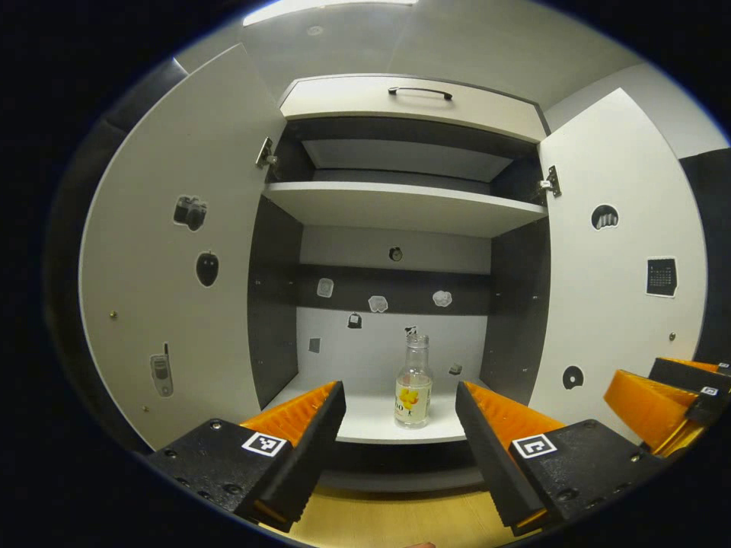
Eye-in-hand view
foreground pick, the spot at column 580, row 157 vs the spot at column 457, row 129 = The spot at column 580, row 157.
foreground pick, the spot at column 215, row 244 vs the spot at column 237, row 313 = The spot at column 215, row 244.
foreground pick, the spot at column 560, row 226 vs the spot at column 454, row 372 = The spot at column 560, row 226.
depth of the spot at column 576, row 381 = 19.4 cm.
